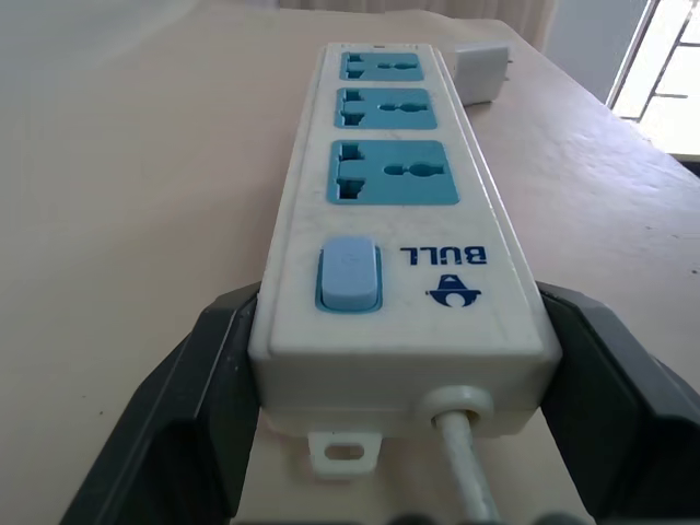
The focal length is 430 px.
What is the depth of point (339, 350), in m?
0.075
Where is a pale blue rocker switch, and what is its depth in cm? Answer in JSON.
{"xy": [350, 276], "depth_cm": 8.3}
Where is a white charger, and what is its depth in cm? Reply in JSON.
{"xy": [481, 72], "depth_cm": 27.3}
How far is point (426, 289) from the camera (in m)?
0.085
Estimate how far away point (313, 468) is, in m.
0.093
